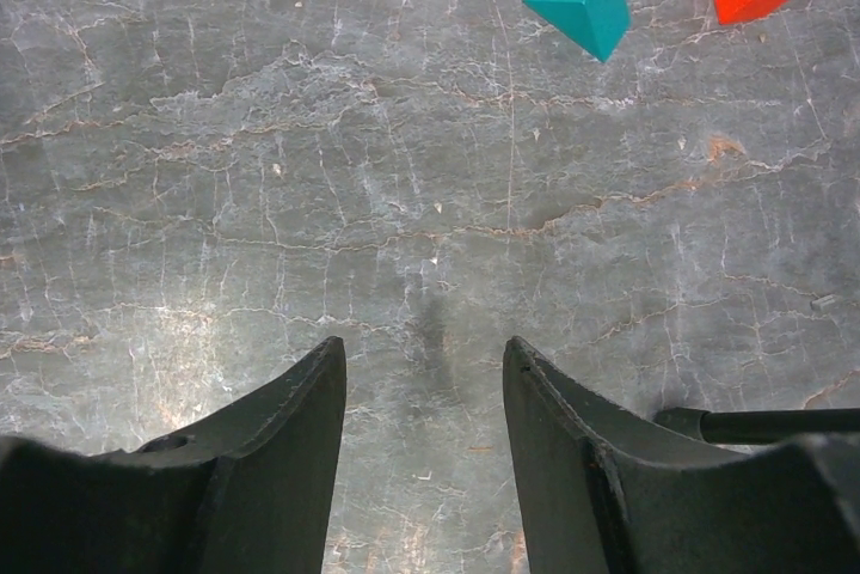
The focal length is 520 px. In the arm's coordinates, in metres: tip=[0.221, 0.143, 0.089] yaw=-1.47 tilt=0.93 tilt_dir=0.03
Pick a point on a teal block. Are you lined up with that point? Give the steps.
Teal block: at (585, 24)
Going straight down, the gripper lands at: (407, 334)
Offset right in the image ≈ 0.078 m
Offset up in the image ≈ 0.139 m
Image right, in the arm's axes = (cos(yaw), sin(yaw)) = (cos(-1.47), sin(-1.47)) = (0.101, -0.995)
Image up, in the arm's axes = (-sin(yaw), cos(yaw)) = (0.995, 0.101)
Move = offset right × image right + offset up × image up = 0.078 × (0.101, -0.995) + 0.139 × (0.995, 0.101) = (0.146, -0.064) m
Goal = tip + move = (0.221, 0.143) + (0.146, -0.064) = (0.367, 0.079) m
Length of the move = √(0.146² + (-0.064)²) = 0.159 m
Lined up (within 0.02 m)? 0.159 ≥ 0.02, so no
